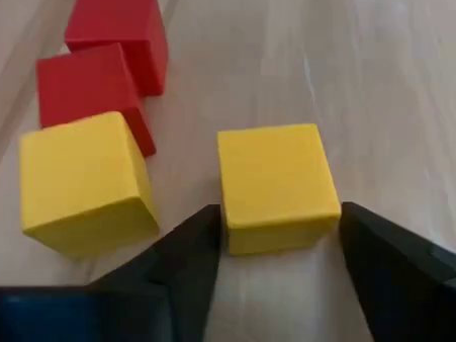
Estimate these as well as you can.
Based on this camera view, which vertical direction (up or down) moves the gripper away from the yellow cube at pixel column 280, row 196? down
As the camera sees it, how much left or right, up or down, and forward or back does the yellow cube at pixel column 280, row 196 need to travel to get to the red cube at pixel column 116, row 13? left by 5.7 cm, then up by 6.4 cm, then forward by 3.5 cm
